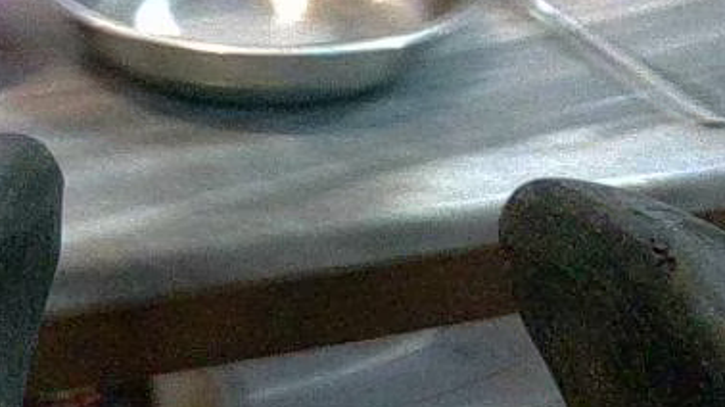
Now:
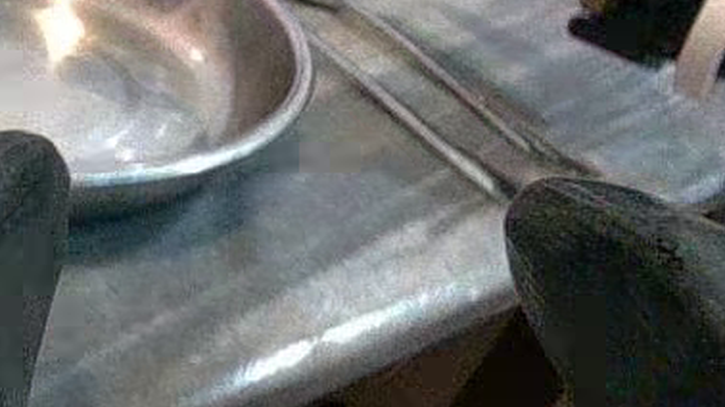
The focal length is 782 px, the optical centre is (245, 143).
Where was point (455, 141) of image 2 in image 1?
[658, 71]
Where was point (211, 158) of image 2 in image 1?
[370, 46]
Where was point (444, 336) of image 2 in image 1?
hidden
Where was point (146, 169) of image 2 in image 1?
[316, 51]
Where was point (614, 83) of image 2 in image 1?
out of view
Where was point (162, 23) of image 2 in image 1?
out of view
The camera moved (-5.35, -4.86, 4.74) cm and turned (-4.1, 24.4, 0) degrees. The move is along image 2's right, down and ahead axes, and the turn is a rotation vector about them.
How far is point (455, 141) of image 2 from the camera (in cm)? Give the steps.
Same point in image 1: (658, 71)
Lens distortion: small
With the camera's turn undone = (658, 71) rotated by (4.1, -24.4, 0) degrees = (294, 25)
Parallax in x = 294 - 455 = -161 px
Pixels from centre = 294 - 245 = 49 px
Depth = (focal length * move right - pixels from centre * move ahead) / parallax = (782 * (-5.35) - 49 * 4.74) / (-161) = (-4183.7 - 232.26) / (-161) = -4415.96 / (-161) = 27.4 cm
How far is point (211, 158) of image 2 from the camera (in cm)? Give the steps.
Same point in image 1: (370, 46)
Lens distortion: small
With the camera's turn undone = (370, 46) rotated by (4.1, -24.4, 0) degrees = (30, -15)
Parallax in x = 30 - 211 = -181 px
Pixels from centre = 30 - 245 = -215 px
Depth = (focal length * move right - pixels from centre * move ahead) / parallax = (782 * (-5.35) - (-215) * 4.74) / (-181) = (-4183.7 - (-1019.1)) / (-181) = -3164.6 / (-181) = 17.5 cm
